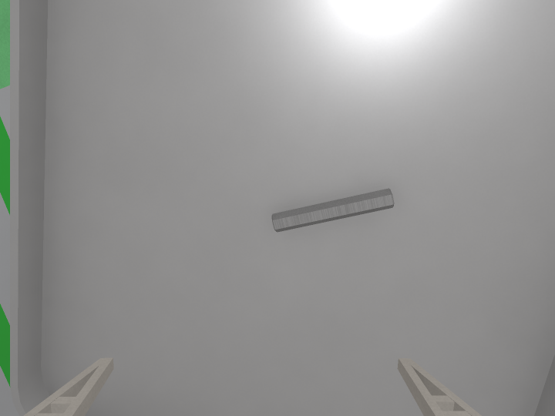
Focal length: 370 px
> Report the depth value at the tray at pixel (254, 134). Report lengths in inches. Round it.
7 inches
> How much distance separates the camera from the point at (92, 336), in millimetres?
208 millimetres
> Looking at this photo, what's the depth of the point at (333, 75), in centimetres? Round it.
17 centimetres
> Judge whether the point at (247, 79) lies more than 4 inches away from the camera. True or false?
true
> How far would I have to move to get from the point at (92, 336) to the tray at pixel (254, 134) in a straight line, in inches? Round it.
6 inches
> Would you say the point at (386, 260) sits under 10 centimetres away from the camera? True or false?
false
